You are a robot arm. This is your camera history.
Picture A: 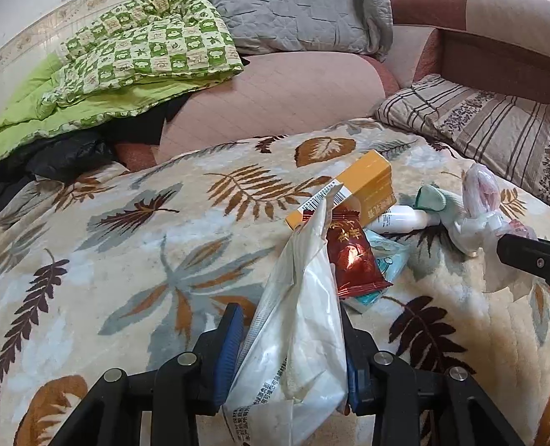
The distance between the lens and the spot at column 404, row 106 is 0.54 m.
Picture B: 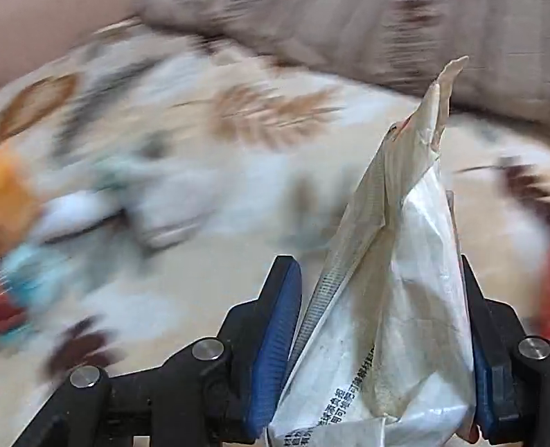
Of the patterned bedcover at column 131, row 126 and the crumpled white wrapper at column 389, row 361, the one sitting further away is the patterned bedcover.
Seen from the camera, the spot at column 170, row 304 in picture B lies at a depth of 0.27 m.
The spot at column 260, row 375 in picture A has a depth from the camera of 0.08 m.
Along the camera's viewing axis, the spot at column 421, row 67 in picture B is 0.44 m out.
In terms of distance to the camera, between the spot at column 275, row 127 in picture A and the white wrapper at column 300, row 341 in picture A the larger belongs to the spot at column 275, row 127 in picture A.
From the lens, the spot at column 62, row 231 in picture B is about 0.31 m away.
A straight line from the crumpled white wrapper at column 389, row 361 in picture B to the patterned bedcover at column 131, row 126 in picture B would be 0.40 m long.
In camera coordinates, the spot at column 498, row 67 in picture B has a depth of 0.38 m.
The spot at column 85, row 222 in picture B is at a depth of 0.32 m.
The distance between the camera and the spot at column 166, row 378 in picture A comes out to 0.06 m.
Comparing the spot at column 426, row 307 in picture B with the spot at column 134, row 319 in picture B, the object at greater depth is the spot at column 134, row 319 in picture B.
